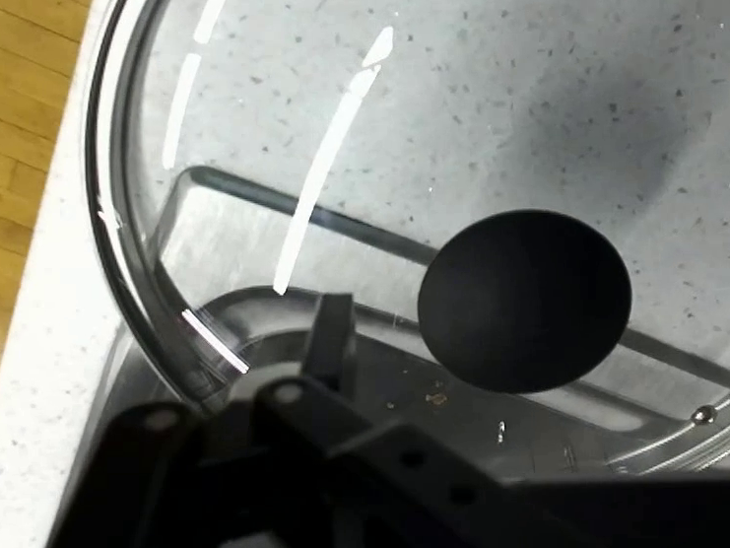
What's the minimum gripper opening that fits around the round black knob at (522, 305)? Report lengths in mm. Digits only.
57
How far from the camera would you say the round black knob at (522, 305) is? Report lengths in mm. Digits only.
194
